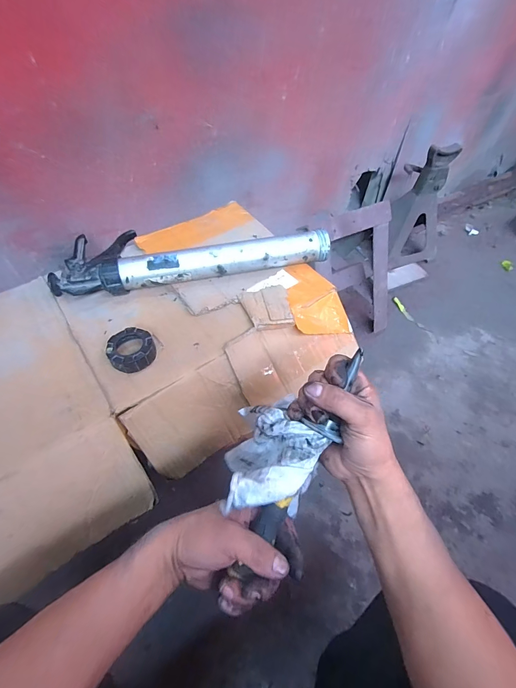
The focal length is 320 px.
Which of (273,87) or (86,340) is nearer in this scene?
(86,340)

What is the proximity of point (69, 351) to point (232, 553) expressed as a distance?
0.366 m

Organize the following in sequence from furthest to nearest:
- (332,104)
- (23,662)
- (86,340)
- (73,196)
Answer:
1. (332,104)
2. (73,196)
3. (86,340)
4. (23,662)

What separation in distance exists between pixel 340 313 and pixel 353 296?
20.26 inches

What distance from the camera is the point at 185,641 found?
1.800 ft

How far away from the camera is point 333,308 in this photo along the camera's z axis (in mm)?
563

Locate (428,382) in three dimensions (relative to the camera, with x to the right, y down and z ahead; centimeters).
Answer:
(46.1, 10.4, 87.1)

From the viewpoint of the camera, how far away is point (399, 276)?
1088mm

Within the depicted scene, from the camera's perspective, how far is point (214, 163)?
0.712 meters

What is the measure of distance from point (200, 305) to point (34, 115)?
39.4 centimetres

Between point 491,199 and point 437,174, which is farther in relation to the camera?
point 491,199

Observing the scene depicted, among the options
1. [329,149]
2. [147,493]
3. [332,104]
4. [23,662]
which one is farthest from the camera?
[329,149]

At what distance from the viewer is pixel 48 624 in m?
0.258

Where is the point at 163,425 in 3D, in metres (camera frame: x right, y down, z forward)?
(-0.136, 0.118, 0.465)

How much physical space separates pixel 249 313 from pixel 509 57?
4.104 ft

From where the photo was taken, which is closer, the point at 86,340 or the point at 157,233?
the point at 86,340

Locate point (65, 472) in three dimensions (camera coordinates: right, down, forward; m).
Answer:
(-0.241, 0.161, 0.403)

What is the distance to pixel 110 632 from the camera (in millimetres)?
262

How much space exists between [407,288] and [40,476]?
1.069 m

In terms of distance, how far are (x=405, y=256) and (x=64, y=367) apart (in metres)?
1.100

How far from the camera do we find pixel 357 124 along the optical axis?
2.792 feet

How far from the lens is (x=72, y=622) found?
0.844 feet

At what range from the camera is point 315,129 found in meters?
0.797
